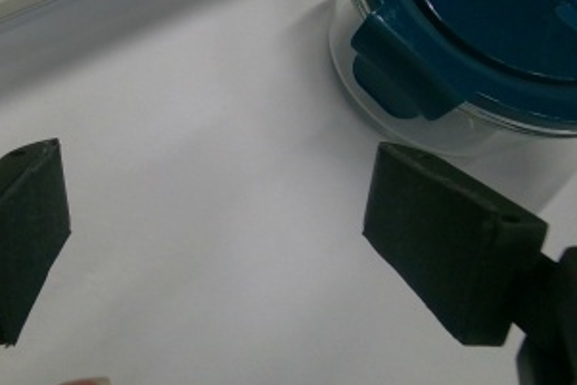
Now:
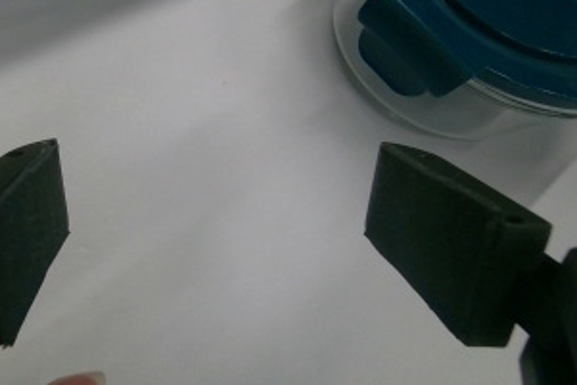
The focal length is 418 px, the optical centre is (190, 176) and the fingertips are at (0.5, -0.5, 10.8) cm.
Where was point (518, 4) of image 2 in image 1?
[506, 27]
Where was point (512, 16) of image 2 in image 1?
[501, 39]
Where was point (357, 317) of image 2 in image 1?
[360, 324]
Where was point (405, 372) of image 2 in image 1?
[409, 381]
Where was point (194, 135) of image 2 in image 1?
[195, 152]
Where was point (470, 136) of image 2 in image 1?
[466, 154]
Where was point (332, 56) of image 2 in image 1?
[329, 77]
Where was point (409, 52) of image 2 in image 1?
[401, 77]
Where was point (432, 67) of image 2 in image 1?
[424, 93]
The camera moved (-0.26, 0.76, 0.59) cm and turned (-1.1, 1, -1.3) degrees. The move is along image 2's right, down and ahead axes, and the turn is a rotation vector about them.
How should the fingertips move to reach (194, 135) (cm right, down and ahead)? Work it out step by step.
In image 1: (195, 152)
Lens distortion: small
With the camera's turn undone = (195, 152) rotated by (1.1, -1, 1.3) degrees = (188, 144)
Parallax in y = 144 - 135 = 9 px, too small to triangulate
Estimated depth: about 20.1 cm
Right of the camera = (x - centre x) * depth / focal length = (194 - 190) * 20.1 / 418 = 0.2 cm
Down from the camera = (y - centre y) * depth / focal length = (135 - 176) * 20.1 / 418 = -2.0 cm
From the fingertips = (right, down, depth) - fingertips = (0.2, -2.0, 20.1) - (0.5, -0.5, 10.8) = (-0.3, -1.5, 9.3) cm
Between the fingers? no
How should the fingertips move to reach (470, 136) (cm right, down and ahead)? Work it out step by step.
In image 1: (466, 154)
Lens distortion: small
With the camera's turn undone = (466, 154) rotated by (1.1, -1, 1.3) degrees = (456, 152)
Parallax in y = 152 - 136 = 16 px
Pixels from centre = 152 - 176 = -24 px
Depth = (focal length * move down - pixels from centre * move ahead) / parallax = (418 * 0.76 - (-24) * 0.59) / 16 = (317.68 - (-14.16)) / 16 = 331.84 / 16 = 20.7 cm
Right of the camera: about 14.0 cm
Down from the camera: about -2.0 cm
From the fingertips = (right, down, depth) - fingertips = (14.0, -2.0, 20.7) - (0.5, -0.5, 10.8) = (13.5, -1.5, 9.9) cm
Between the fingers? no
